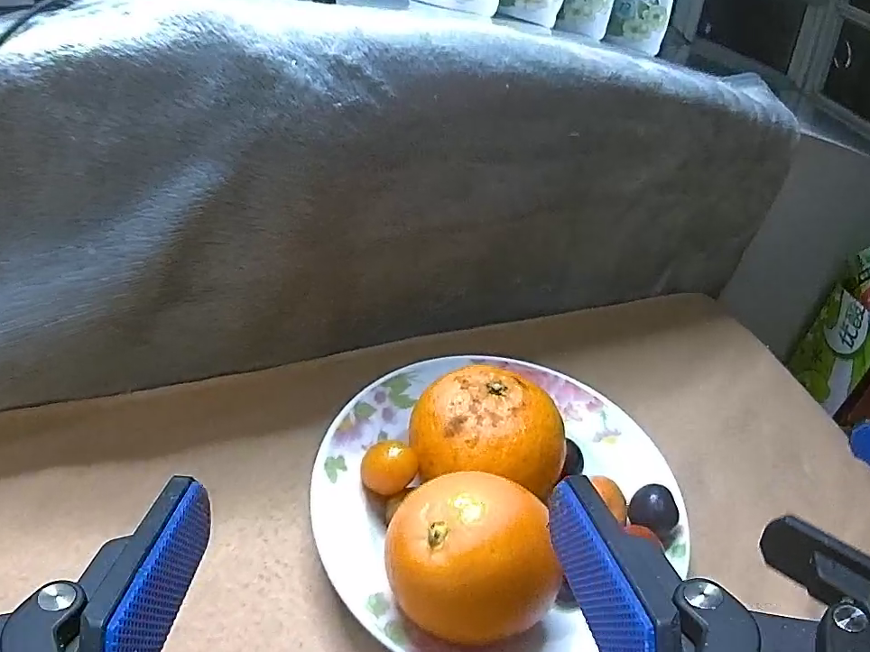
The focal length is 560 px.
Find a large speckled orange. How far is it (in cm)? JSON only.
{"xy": [478, 419], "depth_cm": 22.8}
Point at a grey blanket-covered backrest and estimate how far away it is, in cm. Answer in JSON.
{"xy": [188, 179], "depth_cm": 20.2}
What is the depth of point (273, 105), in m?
0.199
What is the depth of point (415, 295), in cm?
29.8
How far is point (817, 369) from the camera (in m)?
0.620
